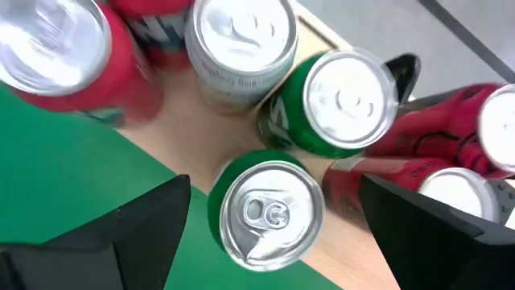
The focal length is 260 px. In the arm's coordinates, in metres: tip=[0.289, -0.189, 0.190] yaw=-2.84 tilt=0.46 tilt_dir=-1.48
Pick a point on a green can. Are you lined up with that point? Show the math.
Green can: pixel (269, 211)
Where the gripper would land: (272, 183)
Offset right in the image ~ -0.001 m
Offset up in the image ~ -0.013 m
Image right, in the arm's axes = (cos(yaw), sin(yaw)) = (cos(-2.84), sin(-2.84)) = (-0.955, -0.297)
Image up, in the arm's axes = (-sin(yaw), cos(yaw)) = (0.297, -0.955)
Move = offset right * image right + offset up * image up = -0.001 * (-0.955, -0.297) + (-0.013) * (0.297, -0.955) = (-0.003, 0.013) m
Goal = tip + move = (0.289, -0.189) + (-0.003, 0.013) = (0.286, -0.176) m
Distance to move = sqrt((-0.003)**2 + 0.013**2) = 0.013 m
Lined up (within 0.02 m)? 0.013 < 0.02, so yes
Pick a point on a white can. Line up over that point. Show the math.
White can: pixel (240, 43)
Where the gripper would land: (272, 183)
Offset right in the image ~ -0.017 m
Offset up in the image ~ 0.070 m
Image right, in the arm's axes = (cos(yaw), sin(yaw)) = (cos(-2.84), sin(-2.84)) = (-0.955, -0.297)
Image up, in the arm's axes = (-sin(yaw), cos(yaw)) = (0.297, -0.955)
Move = offset right * image right + offset up * image up = -0.017 * (-0.955, -0.297) + 0.070 * (0.297, -0.955) = (0.037, -0.062) m
Goal = tip + move = (0.289, -0.189) + (0.037, -0.062) = (0.326, -0.251) m
Distance to move = sqrt(0.037**2 + (-0.062)**2) = 0.072 m
Already lined up (within 0.02 m)? 0.072 >= 0.02, so no
